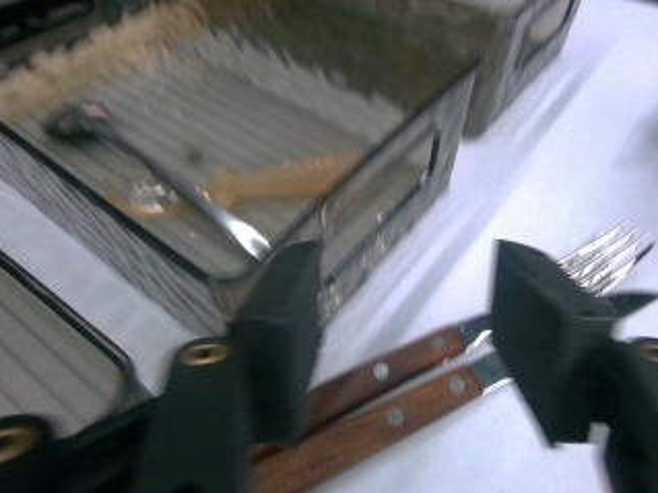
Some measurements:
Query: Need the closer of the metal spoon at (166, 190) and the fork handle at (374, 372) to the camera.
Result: the fork handle
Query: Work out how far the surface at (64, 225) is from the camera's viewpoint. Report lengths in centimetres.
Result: 22.7 centimeters
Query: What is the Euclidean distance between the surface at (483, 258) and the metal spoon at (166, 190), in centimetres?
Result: 17.1 centimeters
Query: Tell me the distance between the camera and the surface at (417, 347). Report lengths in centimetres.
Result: 18.0 centimeters
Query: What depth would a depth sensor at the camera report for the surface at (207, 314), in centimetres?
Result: 15.2 centimeters
